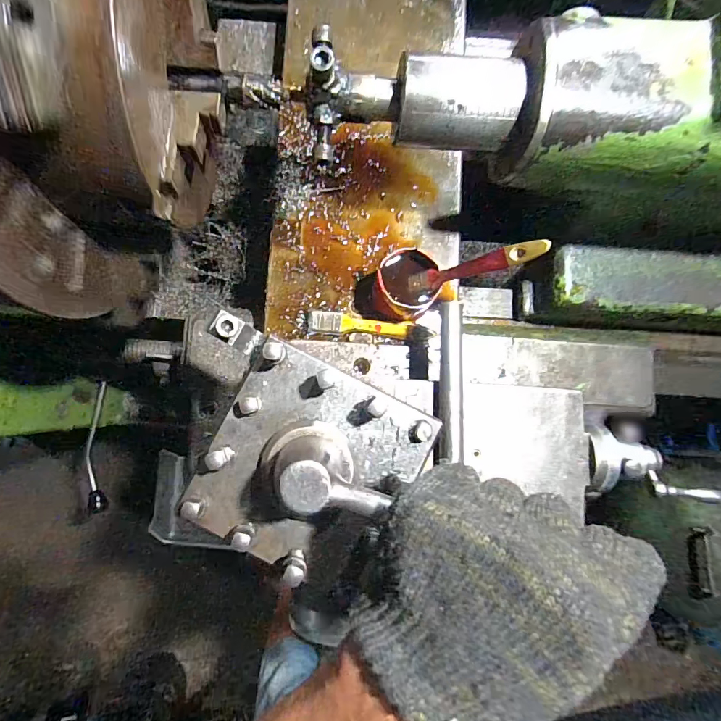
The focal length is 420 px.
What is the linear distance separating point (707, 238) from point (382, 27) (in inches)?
17.40

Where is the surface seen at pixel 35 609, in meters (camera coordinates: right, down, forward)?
(-0.939, 0.719, 1.185)

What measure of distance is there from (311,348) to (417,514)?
0.890ft

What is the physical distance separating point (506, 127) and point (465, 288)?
0.842 feet

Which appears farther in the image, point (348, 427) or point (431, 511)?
point (348, 427)

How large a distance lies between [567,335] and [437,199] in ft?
0.772

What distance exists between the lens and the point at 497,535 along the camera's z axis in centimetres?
17.9

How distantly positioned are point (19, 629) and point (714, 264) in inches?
69.04

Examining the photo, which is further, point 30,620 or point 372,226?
point 30,620

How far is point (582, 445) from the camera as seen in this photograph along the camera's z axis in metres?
0.405

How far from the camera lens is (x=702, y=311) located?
0.518 metres

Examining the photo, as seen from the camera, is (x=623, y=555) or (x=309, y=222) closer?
(x=623, y=555)

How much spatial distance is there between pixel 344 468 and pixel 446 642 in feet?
0.393

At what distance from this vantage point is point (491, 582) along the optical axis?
0.174 meters

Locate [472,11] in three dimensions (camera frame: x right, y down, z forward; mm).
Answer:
(283, -894, 1089)

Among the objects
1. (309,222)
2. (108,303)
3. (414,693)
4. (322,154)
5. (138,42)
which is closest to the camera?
(414,693)

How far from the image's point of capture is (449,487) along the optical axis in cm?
20.7

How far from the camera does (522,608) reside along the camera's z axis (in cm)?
16.8

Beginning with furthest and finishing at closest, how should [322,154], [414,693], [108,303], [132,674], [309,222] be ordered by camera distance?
[132,674]
[309,222]
[108,303]
[322,154]
[414,693]

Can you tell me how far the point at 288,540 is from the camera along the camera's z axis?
0.285m

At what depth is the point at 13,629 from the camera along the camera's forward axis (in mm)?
1157

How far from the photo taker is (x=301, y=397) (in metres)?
0.295

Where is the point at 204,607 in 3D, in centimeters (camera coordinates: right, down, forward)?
(-47.9, 75.4, 128.6)
